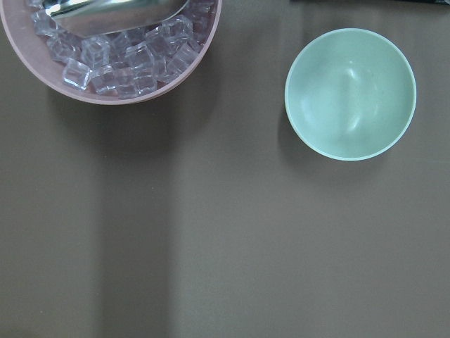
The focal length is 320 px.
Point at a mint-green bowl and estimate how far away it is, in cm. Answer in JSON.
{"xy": [351, 94], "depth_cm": 38.5}
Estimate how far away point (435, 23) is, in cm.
39.1
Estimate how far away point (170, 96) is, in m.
0.388
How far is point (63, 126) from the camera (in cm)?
38.6
